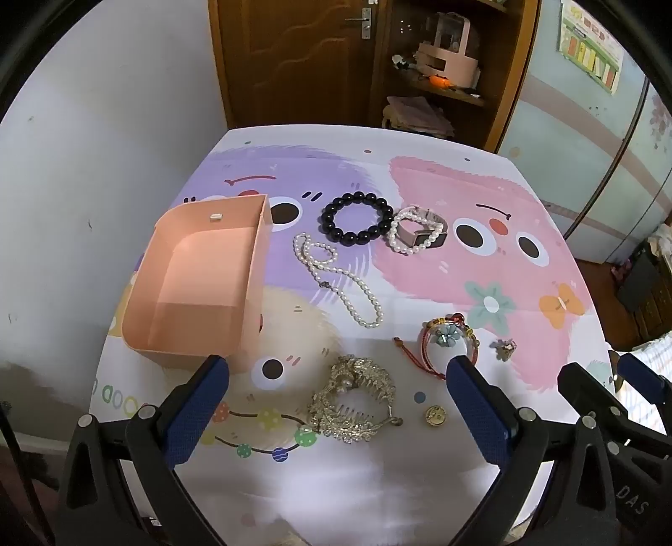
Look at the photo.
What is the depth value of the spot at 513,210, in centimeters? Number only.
34.6
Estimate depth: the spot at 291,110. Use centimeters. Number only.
121.0
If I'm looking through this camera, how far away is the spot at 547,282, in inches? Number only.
10.5
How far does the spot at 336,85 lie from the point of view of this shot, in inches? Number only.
42.4
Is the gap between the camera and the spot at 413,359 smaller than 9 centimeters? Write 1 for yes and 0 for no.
0
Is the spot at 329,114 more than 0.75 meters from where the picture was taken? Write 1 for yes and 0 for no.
1
